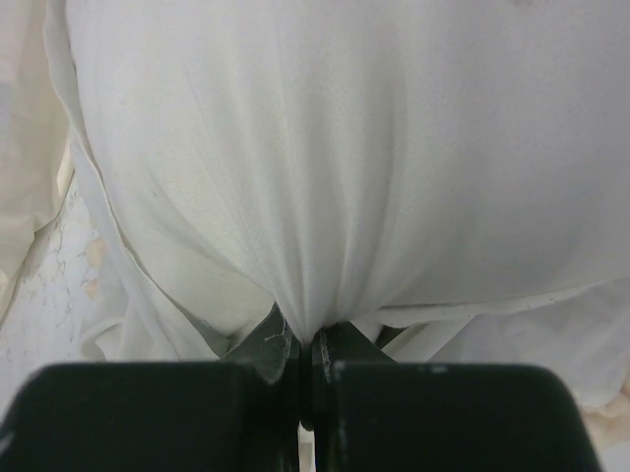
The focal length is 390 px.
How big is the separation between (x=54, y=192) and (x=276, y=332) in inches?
19.68

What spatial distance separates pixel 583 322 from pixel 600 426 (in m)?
0.064

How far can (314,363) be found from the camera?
0.251 ft

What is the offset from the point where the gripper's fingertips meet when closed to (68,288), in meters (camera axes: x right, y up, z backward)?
(-0.301, -0.043, -0.323)

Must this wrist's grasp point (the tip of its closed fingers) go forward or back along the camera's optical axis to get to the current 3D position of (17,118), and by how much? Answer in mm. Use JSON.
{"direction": "forward", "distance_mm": 288}

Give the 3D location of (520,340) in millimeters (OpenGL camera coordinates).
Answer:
(127, -64, -234)

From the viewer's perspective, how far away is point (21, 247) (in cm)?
47.4

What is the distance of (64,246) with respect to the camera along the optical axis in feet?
1.573

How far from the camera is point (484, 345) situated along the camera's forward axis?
23.8 centimetres

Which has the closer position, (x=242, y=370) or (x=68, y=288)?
(x=242, y=370)

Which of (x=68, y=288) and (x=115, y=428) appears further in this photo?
(x=68, y=288)

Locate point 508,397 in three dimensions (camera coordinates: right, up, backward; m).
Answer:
(0.017, -0.014, -0.033)

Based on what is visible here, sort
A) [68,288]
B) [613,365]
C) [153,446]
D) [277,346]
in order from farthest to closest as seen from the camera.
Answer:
[68,288] > [613,365] > [277,346] > [153,446]

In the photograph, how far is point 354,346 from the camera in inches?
3.35

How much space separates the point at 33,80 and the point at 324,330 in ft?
1.700

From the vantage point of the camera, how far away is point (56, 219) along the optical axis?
48.9 cm

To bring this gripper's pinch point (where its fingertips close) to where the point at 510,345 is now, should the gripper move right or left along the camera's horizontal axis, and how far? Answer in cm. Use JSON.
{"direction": "right", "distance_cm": 12.3}

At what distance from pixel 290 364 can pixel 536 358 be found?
0.219 meters

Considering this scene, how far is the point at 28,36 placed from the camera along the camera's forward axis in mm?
434

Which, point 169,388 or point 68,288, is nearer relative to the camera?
point 169,388

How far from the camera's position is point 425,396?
33 mm

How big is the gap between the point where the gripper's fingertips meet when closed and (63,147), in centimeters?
47.0

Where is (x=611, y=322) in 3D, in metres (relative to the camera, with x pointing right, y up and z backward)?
(0.177, -0.050, -0.225)

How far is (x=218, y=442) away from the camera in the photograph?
3.1 cm

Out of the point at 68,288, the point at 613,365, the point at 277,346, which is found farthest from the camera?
the point at 68,288
